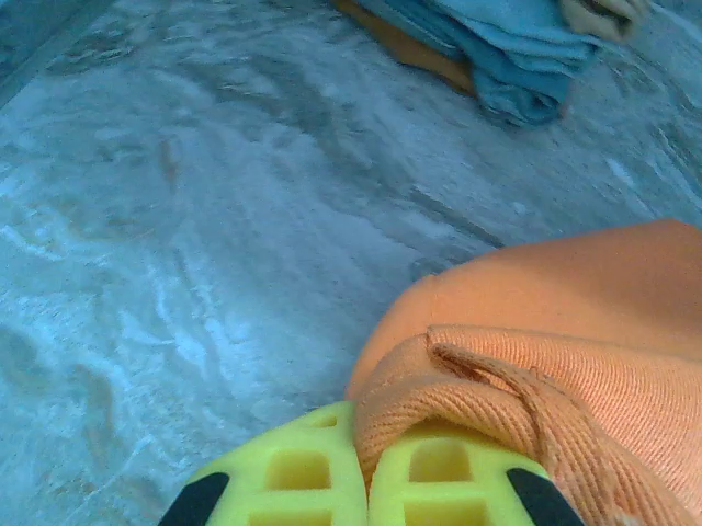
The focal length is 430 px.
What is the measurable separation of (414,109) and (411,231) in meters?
0.112

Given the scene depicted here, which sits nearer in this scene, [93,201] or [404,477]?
[404,477]

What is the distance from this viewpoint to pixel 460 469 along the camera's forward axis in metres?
0.068

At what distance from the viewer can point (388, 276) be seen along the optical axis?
0.298 m

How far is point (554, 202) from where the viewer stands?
1.146ft

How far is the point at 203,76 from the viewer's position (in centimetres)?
32.7

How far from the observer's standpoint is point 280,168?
1.022 ft

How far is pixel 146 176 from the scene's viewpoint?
29.0cm

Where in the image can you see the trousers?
(550, 329)

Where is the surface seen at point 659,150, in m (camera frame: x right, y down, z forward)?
(0.281, -0.105, 0.394)

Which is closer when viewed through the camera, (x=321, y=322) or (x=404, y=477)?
(x=404, y=477)

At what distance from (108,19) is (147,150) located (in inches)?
4.87

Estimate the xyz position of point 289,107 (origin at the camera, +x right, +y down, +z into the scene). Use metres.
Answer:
(-0.052, -0.120, 0.331)

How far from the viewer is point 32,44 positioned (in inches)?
12.26

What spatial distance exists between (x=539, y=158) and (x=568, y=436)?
0.337 meters

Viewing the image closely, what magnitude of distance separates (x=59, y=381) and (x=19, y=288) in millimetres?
62

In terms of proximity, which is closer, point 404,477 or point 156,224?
point 404,477

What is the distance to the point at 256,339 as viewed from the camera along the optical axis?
26.7 centimetres
